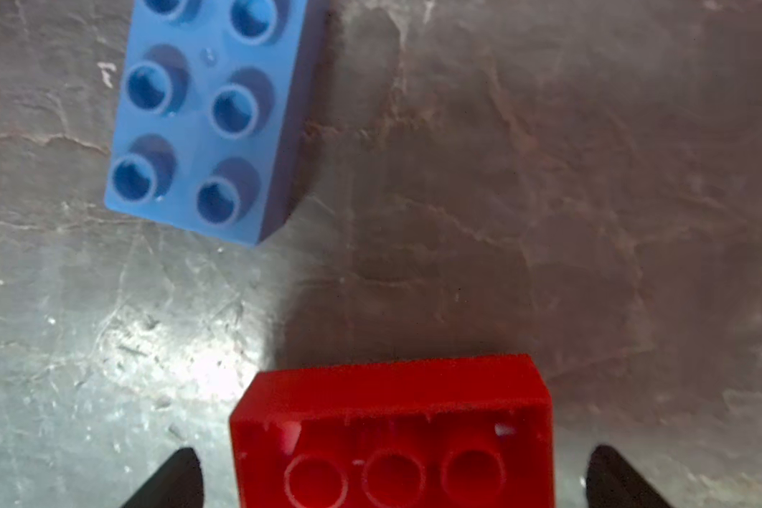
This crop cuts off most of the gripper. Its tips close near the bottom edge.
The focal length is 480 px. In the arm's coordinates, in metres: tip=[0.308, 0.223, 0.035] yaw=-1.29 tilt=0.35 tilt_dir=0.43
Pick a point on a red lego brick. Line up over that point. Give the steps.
Red lego brick: pixel (390, 460)
Spot straight below the gripper: (398, 466)
Error right in the image ≈ -0.002 m
Error up in the image ≈ 0.000 m
Image right, in the arm's axes = (cos(yaw), sin(yaw)) = (cos(-1.29), sin(-1.29)) = (0.277, -0.961)
Image up, in the arm's axes = (-sin(yaw), cos(yaw)) = (0.961, 0.277)
Move = error right · image right + error up · image up = -0.002 · (0.277, -0.961) + 0.000 · (0.961, 0.277) = (-0.001, 0.002) m
Target = tip + move = (0.308, 0.223) + (-0.001, 0.002) = (0.307, 0.225) m
Length of the move = √((-0.001)² + 0.002²) = 0.002 m
Lined up before moving (within 0.02 m)? 0.002 < 0.02, so yes
